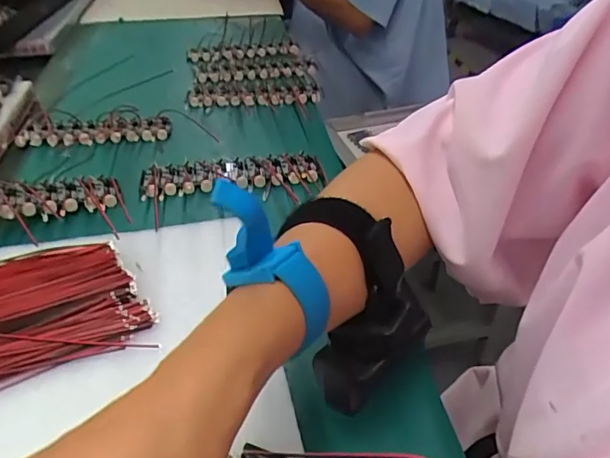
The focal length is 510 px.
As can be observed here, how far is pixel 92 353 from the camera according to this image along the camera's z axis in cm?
29.1

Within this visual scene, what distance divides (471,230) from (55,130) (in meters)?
0.47

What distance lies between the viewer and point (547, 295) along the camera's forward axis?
9.47 inches

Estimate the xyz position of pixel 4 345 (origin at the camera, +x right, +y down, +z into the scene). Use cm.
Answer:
(-17.5, 6.7, 28.9)

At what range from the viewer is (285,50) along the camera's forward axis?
735 millimetres

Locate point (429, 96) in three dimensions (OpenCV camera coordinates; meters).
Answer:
(0.318, -0.340, 1.329)

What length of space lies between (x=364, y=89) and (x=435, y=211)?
3.150 ft

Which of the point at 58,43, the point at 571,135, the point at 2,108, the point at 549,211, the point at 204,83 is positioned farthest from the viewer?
the point at 58,43

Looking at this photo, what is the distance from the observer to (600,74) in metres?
0.22

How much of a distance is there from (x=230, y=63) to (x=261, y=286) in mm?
561

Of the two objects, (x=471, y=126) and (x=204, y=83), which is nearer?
(x=471, y=126)

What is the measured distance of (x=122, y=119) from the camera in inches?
21.70

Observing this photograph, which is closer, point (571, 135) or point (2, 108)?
point (571, 135)

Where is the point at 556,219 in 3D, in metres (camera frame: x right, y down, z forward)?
(0.123, -0.005, 0.258)

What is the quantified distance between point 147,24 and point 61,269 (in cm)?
68.7

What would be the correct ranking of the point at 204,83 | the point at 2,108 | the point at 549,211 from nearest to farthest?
1. the point at 549,211
2. the point at 2,108
3. the point at 204,83

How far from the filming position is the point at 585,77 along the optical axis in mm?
223

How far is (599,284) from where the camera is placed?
0.672ft

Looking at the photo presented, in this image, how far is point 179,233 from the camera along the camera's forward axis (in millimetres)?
390

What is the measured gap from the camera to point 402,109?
121.4 centimetres

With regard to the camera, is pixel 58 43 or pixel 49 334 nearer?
pixel 49 334

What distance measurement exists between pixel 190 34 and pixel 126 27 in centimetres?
11.0

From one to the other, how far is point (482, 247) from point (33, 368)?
253 mm
